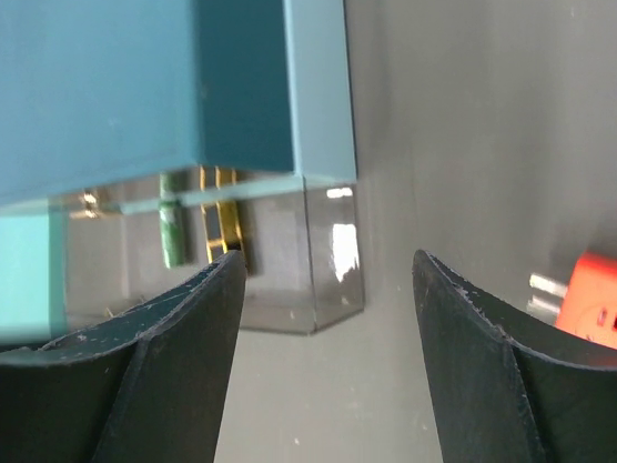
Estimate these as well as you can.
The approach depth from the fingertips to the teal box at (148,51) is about six inches.
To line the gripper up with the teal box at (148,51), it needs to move four inches to the left.
